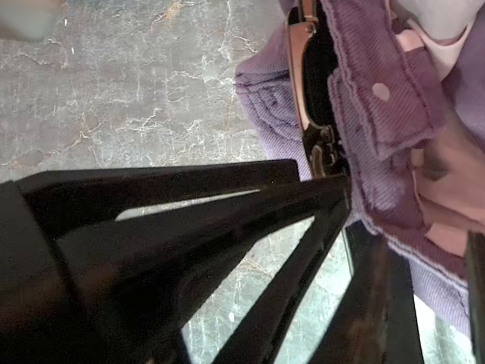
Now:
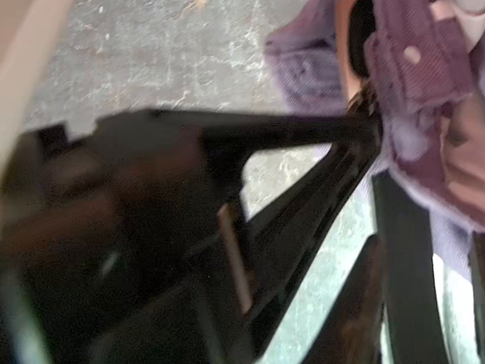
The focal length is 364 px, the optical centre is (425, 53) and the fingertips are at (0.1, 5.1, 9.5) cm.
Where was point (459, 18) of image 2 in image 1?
[430, 47]
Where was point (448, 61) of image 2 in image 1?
[420, 95]
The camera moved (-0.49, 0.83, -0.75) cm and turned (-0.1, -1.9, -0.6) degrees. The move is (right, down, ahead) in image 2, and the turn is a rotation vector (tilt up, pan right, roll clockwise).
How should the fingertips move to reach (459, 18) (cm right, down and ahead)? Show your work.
In image 1: (430, 47)
Lens distortion: small, but non-square pixels can throw off triangulation
Depth ≈ 17.1 cm
Right of the camera = (x − centre x) × depth / focal length = (459 − 425) × 17.1 / 364 = 1.6 cm
Down from the camera = (y − centre y) × depth / focal length = (18 − 53) × 17.1 / 364 = -1.6 cm
Offset = (right, down, depth) − fingertips = (1.6, -1.6, 17.1) − (0.1, 5.1, 9.5) = (1.5, -6.7, 7.6) cm
Would the fingertips close on that exact spot? no
